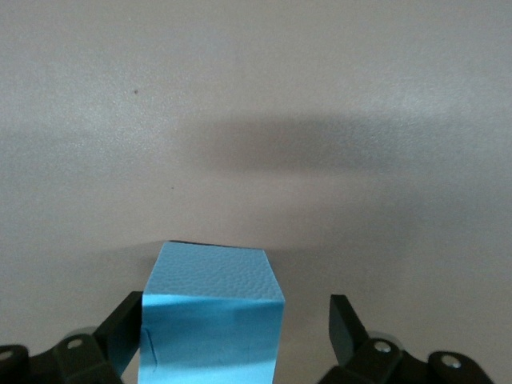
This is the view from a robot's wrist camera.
Query: how far sideways is the blue block at (212, 312) from the tool tip
Result: 0.3 in to the left.
Query: In the image, to point at the blue block at (212, 312), up or down for the end effector?
Result: Up.
